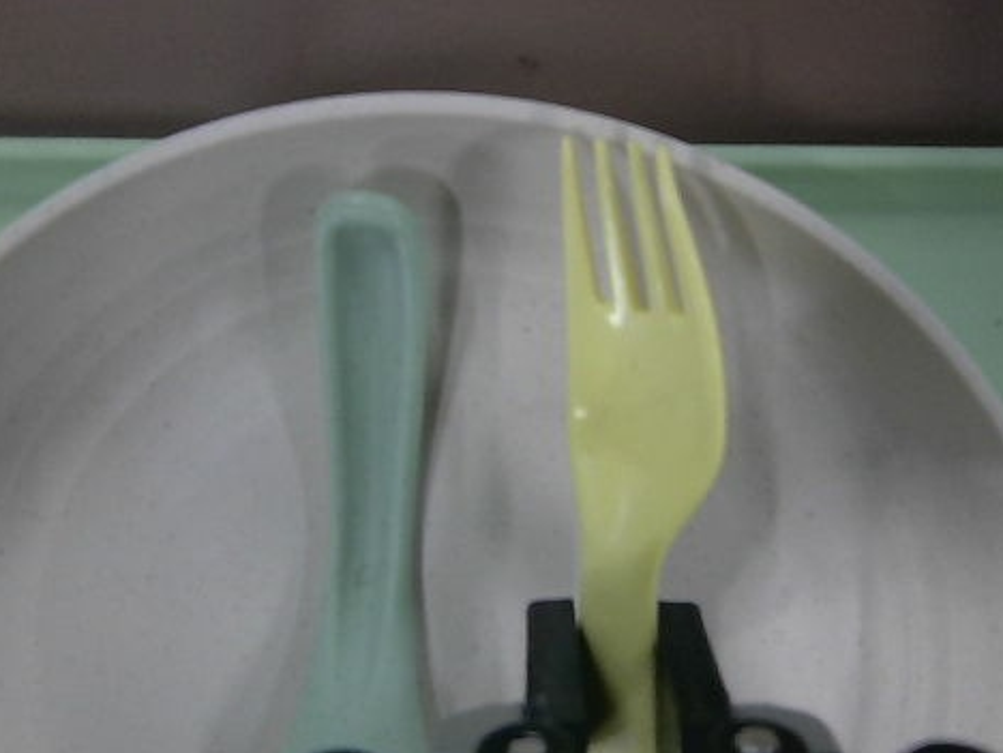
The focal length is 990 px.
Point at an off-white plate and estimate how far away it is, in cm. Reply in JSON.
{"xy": [91, 511], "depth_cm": 16.8}
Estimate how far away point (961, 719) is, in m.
0.171
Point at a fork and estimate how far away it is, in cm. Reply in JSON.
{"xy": [648, 382], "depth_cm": 14.8}
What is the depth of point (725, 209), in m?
0.152
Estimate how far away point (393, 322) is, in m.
0.165
